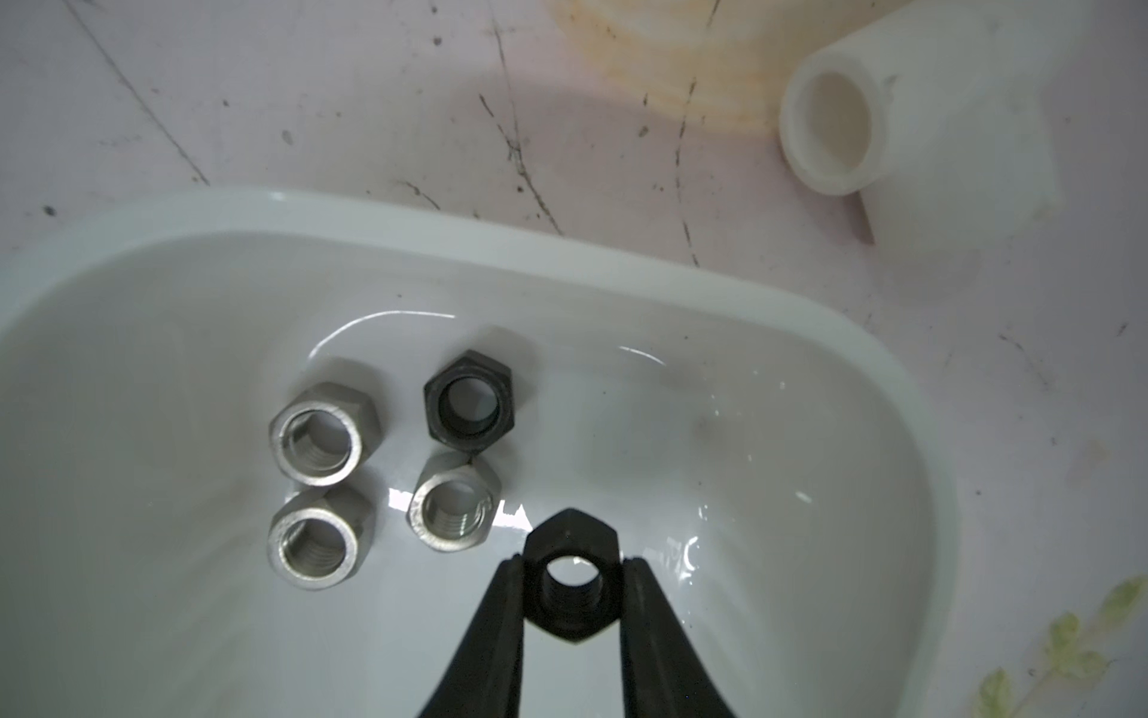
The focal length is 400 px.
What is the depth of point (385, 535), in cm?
12.5
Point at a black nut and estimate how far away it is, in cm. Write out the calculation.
Pixel: (468, 435)
Endpoints: (425, 406), (513, 399)
Span in the image = √((513 − 425)² + (406 − 399)²) = 88 px
Physical span ≈ 2.4 cm
Distance = focal length × physical span / span in the image = 400 × 2.4 / 88 = 10.9 cm
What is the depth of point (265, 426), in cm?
11.6
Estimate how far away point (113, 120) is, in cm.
10.1
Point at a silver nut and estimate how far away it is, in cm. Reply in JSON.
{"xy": [324, 432], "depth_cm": 11.3}
